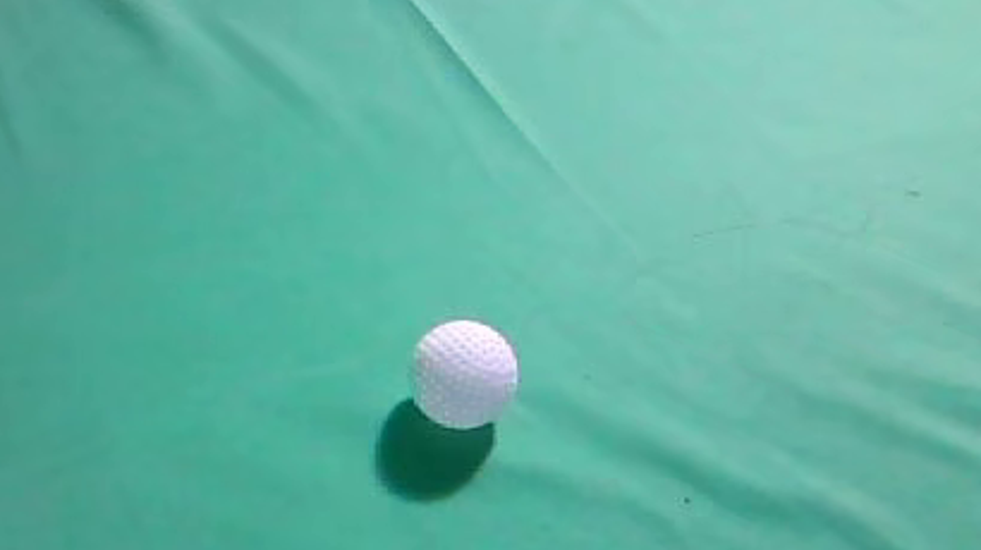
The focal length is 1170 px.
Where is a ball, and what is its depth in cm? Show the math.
Position in the image: (465, 362)
Edge pixels: (412, 374), (518, 374)
Size in pixels = 518 - 412 = 106 px
Actual size ≈ 3.8 cm
Distance = focal length * actual size / size in pixels = 1170 * 3.8 / 106 = 41.9 cm
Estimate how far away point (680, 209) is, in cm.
52.3
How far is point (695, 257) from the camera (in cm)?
50.3
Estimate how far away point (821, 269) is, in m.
0.497
